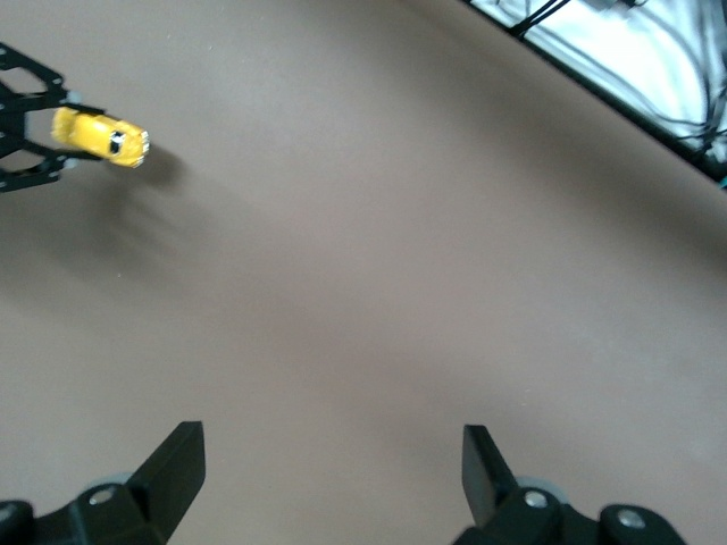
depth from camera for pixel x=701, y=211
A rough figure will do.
53 cm.
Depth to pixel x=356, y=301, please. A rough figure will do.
56 cm.
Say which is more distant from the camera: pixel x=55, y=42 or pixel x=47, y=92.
Pixel x=55, y=42.
